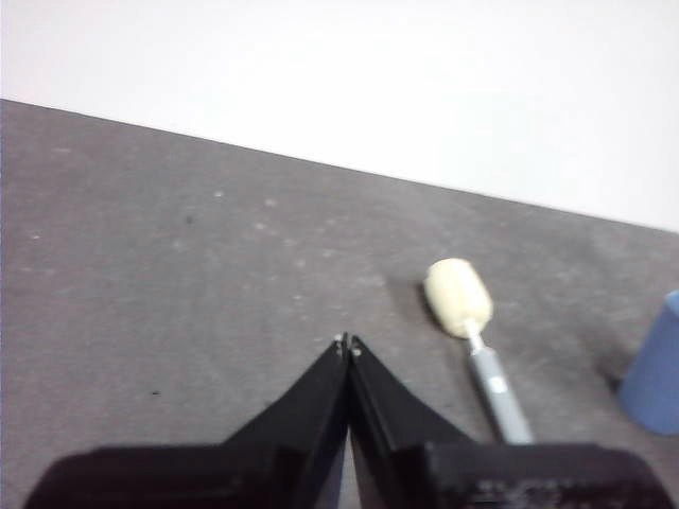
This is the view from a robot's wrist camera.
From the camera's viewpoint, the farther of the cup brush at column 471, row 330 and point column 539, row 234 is point column 539, row 234.
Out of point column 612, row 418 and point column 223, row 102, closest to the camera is point column 612, row 418.
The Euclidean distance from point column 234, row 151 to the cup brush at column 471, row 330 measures 0.47m.
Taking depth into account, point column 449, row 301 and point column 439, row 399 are 0.10m apart.
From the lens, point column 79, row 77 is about 0.67m away.
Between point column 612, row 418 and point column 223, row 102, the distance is 0.63m.
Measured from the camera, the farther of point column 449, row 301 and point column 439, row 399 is point column 449, row 301.
